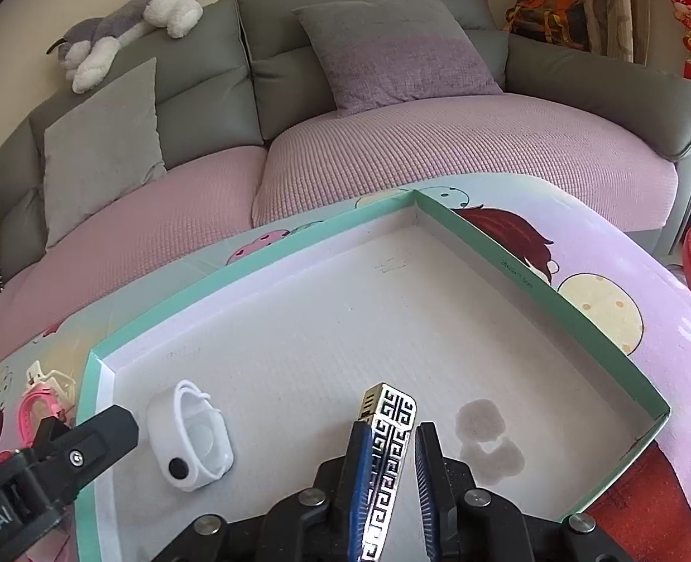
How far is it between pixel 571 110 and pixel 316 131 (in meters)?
0.54

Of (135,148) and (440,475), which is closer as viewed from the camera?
(440,475)

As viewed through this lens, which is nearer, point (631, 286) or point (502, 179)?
point (631, 286)

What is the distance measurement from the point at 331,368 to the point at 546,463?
0.12 meters

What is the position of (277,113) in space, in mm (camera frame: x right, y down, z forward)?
(-184, -440, 812)

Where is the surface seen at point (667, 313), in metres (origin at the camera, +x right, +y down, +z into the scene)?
(0.205, 0.010, 0.148)

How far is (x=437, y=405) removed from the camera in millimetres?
153

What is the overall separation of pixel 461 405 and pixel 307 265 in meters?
0.15

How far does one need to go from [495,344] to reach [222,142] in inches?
33.73

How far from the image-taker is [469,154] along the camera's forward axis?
0.42m

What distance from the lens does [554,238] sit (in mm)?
223

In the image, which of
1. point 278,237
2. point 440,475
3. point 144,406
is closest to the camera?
point 440,475

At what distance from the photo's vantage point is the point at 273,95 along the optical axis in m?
0.79

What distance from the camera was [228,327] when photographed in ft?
0.77

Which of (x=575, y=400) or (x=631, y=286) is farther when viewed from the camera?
(x=631, y=286)

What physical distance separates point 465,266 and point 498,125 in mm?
395

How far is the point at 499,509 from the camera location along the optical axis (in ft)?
0.20

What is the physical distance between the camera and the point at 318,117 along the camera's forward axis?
30.60 inches

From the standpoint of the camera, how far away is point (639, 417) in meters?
0.10

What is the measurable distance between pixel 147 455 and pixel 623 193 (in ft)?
2.28

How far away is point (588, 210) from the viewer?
0.27 metres

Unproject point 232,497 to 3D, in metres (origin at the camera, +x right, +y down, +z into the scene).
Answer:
(-0.060, 0.103, 0.139)

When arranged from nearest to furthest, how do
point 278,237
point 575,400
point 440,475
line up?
1. point 440,475
2. point 575,400
3. point 278,237
